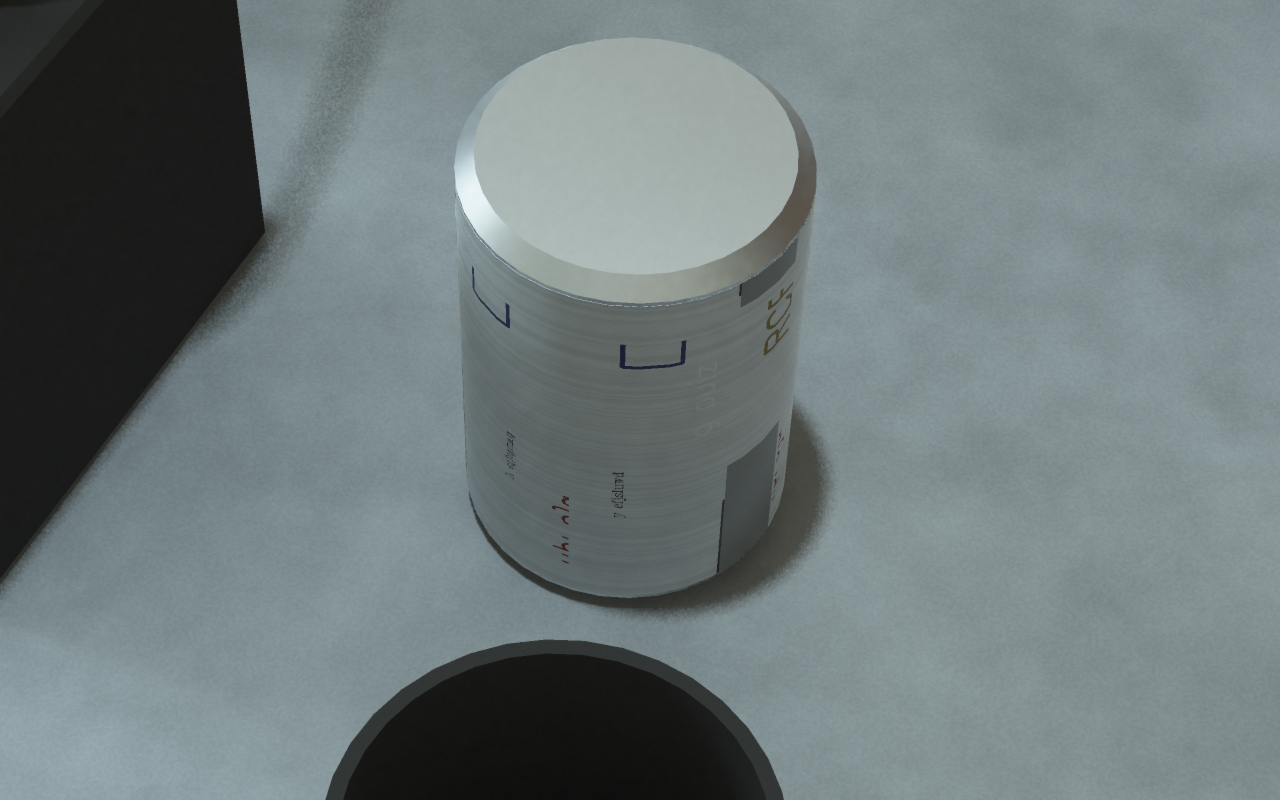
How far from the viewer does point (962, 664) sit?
0.616m

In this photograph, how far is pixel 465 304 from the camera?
579mm

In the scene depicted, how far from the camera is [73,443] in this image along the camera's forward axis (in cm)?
63.1

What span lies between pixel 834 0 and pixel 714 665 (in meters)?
0.217

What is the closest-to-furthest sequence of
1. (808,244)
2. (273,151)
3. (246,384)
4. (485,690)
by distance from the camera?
(485,690), (808,244), (246,384), (273,151)

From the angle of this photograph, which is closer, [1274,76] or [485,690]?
[485,690]

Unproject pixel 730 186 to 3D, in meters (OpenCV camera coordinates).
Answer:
(0.018, -0.043, 0.555)

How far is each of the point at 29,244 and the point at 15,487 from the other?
0.063 meters

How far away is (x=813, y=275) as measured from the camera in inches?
27.03

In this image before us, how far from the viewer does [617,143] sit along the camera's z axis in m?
0.561

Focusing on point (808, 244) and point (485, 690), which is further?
point (808, 244)

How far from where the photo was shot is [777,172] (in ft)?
1.829

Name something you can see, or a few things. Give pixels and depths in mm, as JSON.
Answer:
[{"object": "can", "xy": [630, 310], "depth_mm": 542}]

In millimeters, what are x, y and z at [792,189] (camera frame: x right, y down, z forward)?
(31, -42, 555)

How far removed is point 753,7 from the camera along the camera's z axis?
74.6 centimetres

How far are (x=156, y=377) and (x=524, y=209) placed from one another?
14.9cm

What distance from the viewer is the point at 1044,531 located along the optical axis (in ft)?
2.098

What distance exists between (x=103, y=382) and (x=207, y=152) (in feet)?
0.192
